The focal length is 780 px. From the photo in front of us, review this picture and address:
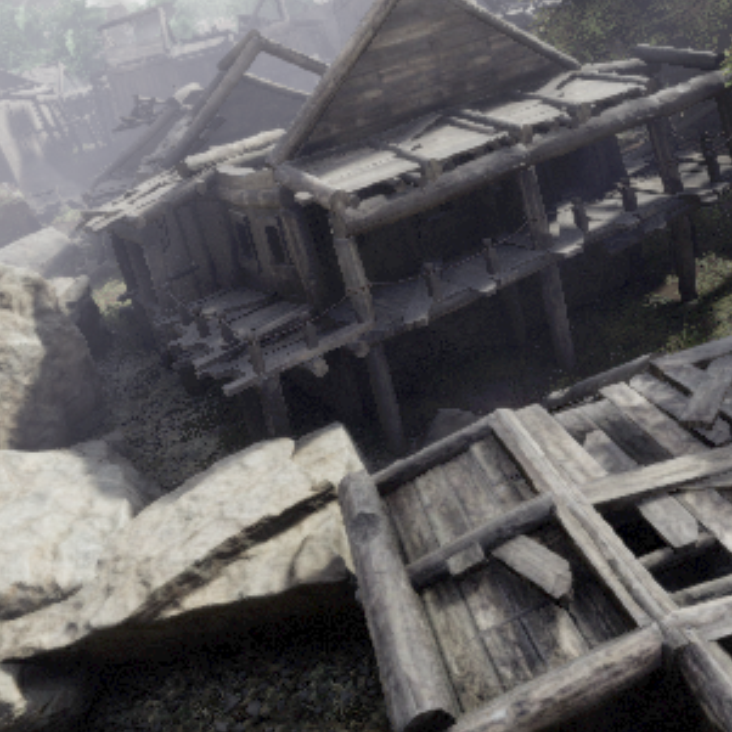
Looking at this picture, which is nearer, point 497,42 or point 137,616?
point 137,616

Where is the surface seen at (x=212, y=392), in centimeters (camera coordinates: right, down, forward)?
(-417, 75, 2114)

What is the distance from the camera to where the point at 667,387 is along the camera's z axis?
10286mm

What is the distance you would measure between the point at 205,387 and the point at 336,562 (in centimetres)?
1158

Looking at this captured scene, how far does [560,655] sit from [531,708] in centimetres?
67

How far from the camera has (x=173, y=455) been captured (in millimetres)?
18315

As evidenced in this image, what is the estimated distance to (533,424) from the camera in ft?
33.7

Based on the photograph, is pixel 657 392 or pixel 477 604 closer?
pixel 477 604

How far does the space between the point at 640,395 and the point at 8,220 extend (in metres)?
39.7

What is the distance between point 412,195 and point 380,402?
4179mm

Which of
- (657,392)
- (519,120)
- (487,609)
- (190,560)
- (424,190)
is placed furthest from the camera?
(519,120)

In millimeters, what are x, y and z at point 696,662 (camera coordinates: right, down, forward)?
(2598, 2337, 6045)

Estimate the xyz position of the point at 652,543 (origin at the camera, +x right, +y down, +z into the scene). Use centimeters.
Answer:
(309, 192, 834)

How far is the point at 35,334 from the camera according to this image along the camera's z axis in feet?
62.9

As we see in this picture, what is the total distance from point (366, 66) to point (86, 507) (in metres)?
10.9

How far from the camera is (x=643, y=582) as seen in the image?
6.87 m

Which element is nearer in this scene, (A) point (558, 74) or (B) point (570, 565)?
(B) point (570, 565)

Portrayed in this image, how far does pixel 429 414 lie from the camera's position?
17075 mm

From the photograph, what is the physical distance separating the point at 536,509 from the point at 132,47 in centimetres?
6079

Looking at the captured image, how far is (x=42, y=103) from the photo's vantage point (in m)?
59.8

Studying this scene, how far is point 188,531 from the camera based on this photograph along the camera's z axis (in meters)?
11.9

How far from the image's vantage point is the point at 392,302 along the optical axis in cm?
1660

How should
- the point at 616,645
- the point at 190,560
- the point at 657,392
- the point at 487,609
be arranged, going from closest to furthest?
the point at 616,645
the point at 487,609
the point at 657,392
the point at 190,560
